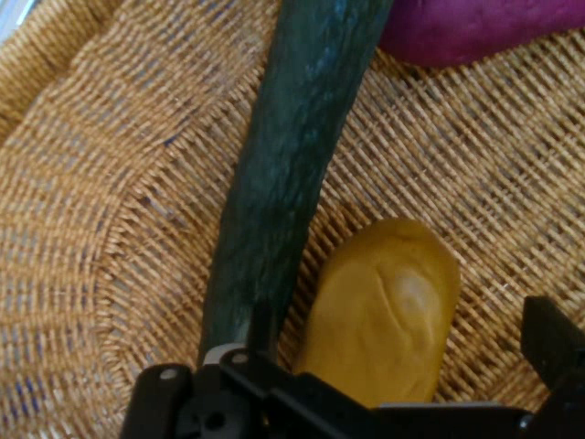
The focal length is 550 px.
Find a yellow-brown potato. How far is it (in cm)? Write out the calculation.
Location: (388, 312)
Endpoints: (316, 293), (448, 330)
Size in pixels = √((448 − 316)² + (330 − 293)²) = 137 px
Actual size ≈ 4.6 cm
Distance = focal length × actual size ÷ size in pixels = 550 × 4.6 ÷ 137 = 18.5 cm
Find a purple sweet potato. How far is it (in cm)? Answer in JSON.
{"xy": [475, 27], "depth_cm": 20.6}
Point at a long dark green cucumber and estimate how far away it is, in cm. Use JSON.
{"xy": [292, 155], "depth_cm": 20.1}
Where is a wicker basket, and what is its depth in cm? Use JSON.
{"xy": [82, 230], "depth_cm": 25.8}
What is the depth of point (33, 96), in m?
0.22
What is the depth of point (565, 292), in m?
0.23
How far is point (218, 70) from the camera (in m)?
0.25
